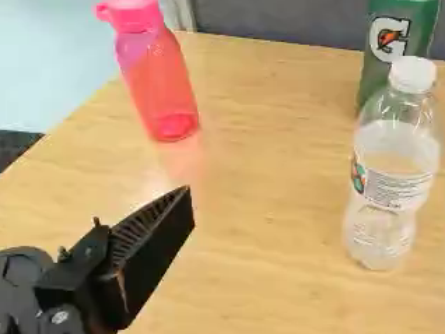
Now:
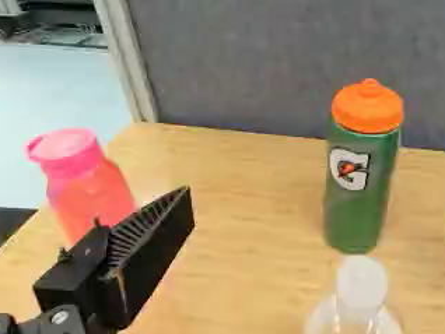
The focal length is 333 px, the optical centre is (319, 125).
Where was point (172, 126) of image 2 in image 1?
[210, 35]
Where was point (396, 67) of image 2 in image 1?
out of view
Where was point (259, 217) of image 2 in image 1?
[296, 106]
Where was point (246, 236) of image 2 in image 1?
[285, 119]
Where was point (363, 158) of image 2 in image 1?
[403, 25]
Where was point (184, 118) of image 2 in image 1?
[221, 27]
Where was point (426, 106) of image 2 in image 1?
out of view
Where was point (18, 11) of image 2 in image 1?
out of view
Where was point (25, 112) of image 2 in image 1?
[58, 50]
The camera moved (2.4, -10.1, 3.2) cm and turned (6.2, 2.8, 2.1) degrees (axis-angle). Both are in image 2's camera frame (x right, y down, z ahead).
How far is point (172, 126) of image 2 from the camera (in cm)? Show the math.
In image 1: (210, 35)
Lens distortion: small
Without the rotation = (210, 35) rotated by (-6.2, -2.8, -2.1) degrees = (192, 76)
Disparity in y = 76 − 126 = -50 px
Pixels from centre = 76 − 125 = -49 px
Depth = (focal length × move down − pixels from centre × move ahead) / disparity = (333 × (-10.1) − (-49) × 3.2) / (-50) = (-3363.3 − (-156.8)) / (-50) = -3206.5 / (-50) = 64.1 cm
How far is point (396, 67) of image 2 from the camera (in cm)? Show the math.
In image 1: out of view, so can't triangulate
Depth ≈ 54.6 cm
